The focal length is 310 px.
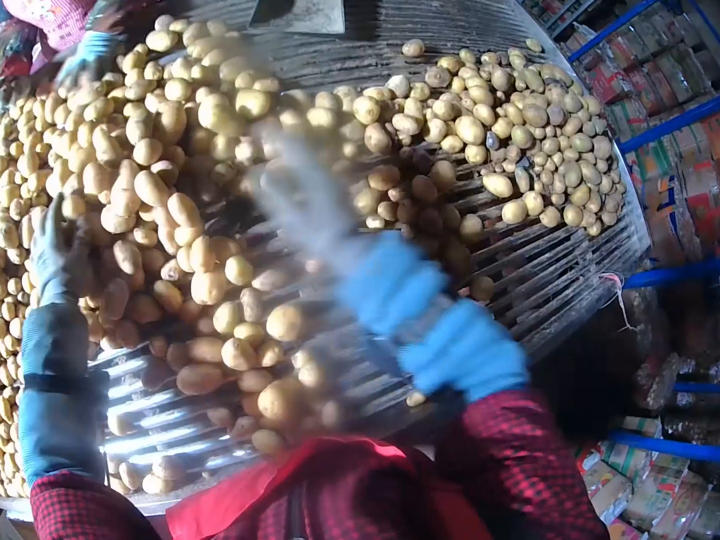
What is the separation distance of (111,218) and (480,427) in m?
0.49

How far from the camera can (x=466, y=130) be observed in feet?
1.57

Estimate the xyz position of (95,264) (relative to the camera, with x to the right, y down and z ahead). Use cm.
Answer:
(-37.2, -1.2, 32.0)

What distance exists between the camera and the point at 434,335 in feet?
0.98

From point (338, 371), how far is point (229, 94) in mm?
467

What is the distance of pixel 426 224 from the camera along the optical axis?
45.2cm

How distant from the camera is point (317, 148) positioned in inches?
16.81

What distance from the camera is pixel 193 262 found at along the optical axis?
1.174 feet

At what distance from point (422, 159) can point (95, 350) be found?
24.22 inches

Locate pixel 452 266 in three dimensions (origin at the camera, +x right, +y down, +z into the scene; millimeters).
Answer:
(146, -7, 476)

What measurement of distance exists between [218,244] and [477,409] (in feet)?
1.17

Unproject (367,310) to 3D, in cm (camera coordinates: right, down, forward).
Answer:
(0.7, 4.1, 31.3)

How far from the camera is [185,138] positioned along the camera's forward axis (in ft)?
1.21

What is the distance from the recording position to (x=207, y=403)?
38.6 centimetres

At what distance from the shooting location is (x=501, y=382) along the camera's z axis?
0.26 metres

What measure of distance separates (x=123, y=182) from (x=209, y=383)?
11.34 inches

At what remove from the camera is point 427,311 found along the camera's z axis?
0.30m
